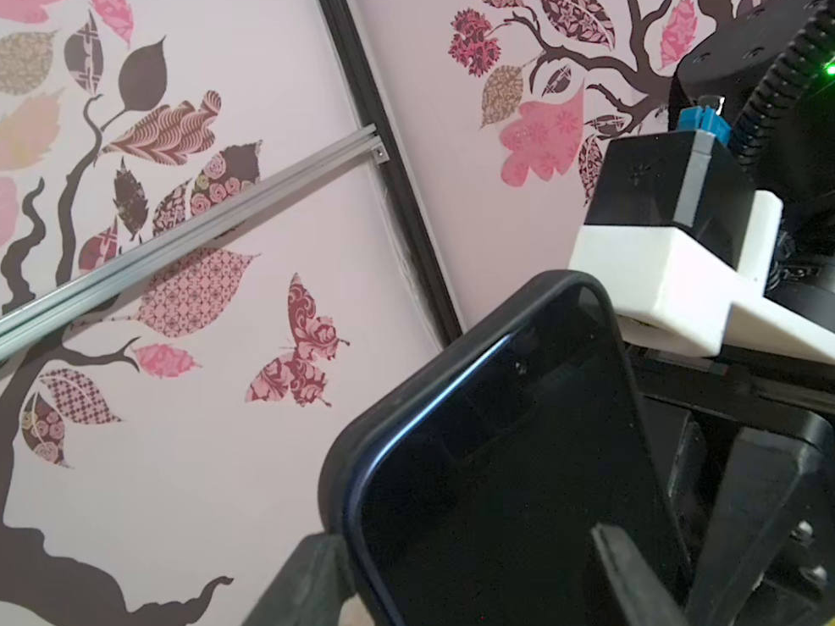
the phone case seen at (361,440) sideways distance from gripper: left by 1.6 cm
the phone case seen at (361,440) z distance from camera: 10.0 cm
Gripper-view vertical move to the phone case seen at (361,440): up
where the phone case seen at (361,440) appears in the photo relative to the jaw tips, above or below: above
